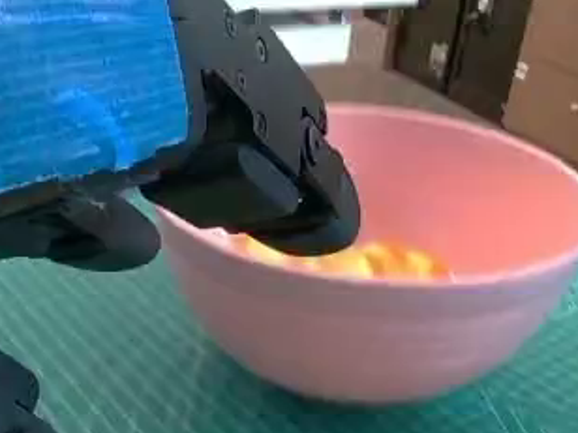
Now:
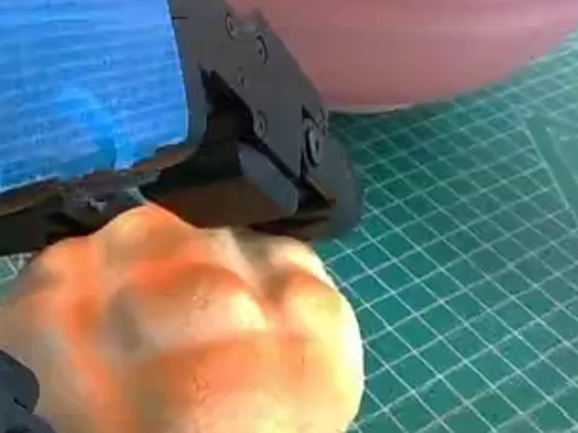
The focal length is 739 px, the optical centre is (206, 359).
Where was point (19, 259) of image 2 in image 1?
out of view
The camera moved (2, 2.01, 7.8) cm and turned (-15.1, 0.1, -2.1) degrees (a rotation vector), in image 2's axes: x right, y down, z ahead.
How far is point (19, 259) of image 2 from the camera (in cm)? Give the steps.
Same point in image 1: out of view, so can't triangulate
Estimated depth ≈ 20.0 cm
